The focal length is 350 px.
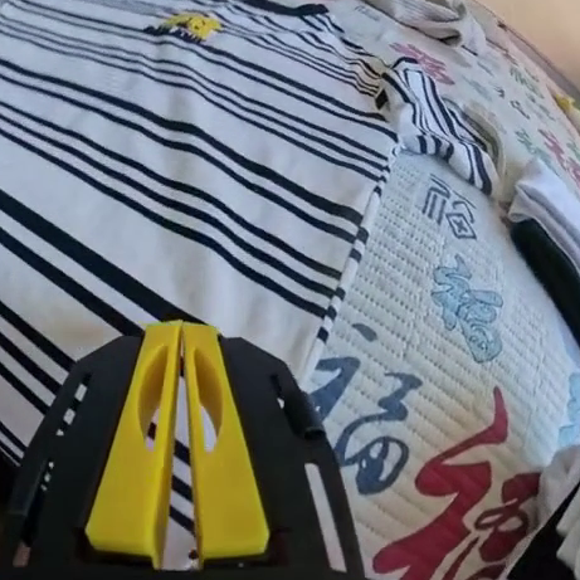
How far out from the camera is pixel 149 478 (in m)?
0.060

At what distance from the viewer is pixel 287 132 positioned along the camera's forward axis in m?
0.315

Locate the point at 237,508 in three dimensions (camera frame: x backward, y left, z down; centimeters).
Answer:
(-5.9, 0.8, 4.2)

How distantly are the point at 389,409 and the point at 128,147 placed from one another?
0.269 m

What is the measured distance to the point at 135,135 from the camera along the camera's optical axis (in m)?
0.256

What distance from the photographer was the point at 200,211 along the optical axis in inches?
9.44

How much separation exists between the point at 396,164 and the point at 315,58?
7.31 inches

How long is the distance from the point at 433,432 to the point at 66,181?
31.6 cm

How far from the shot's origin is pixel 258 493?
63mm

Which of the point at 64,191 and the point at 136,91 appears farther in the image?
the point at 136,91

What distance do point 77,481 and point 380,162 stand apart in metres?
0.352

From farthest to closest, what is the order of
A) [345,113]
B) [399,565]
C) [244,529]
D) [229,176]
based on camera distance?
1. [345,113]
2. [229,176]
3. [399,565]
4. [244,529]

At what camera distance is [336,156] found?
12.61 inches

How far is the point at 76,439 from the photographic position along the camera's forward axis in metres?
0.063

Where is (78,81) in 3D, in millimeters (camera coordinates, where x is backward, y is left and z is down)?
(-270, 186, -211)

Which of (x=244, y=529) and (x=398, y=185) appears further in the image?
(x=398, y=185)

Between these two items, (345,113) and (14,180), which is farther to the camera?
(345,113)

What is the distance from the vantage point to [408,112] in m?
0.371

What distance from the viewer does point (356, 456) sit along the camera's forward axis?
206 millimetres

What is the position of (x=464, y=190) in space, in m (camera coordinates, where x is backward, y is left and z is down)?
(-0.385, -0.203, -0.113)

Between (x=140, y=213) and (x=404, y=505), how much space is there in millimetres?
262

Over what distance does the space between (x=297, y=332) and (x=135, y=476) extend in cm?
16.9

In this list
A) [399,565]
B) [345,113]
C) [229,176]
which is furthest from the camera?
[345,113]
